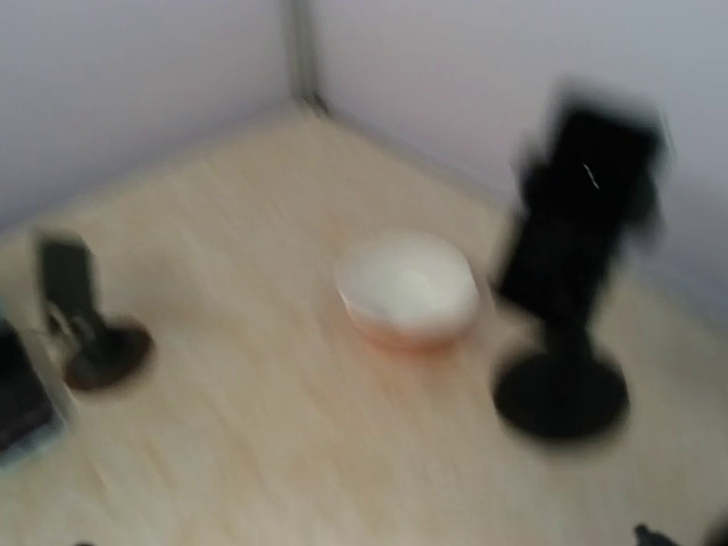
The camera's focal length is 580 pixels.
Between point (230,232) and point (679,117), which is nearer the lens?
Point (679,117)

How far apart are point (230,232) and point (17,114) in real space, point to point, in cm?
Around 34 cm

what's the real distance point (465,58) to point (679,117)
I need it in cm.
Around 27 cm

dist point (331,341) to point (92,518), in cm?
Around 25 cm

Which has the lower depth value, point (92,518) or point (331,341)?
Point (92,518)

what is distance of point (17,114) to the camera
I need it in cm.
Around 69 cm

hey which is further back, point (163,363) or point (465,58)
Point (465,58)

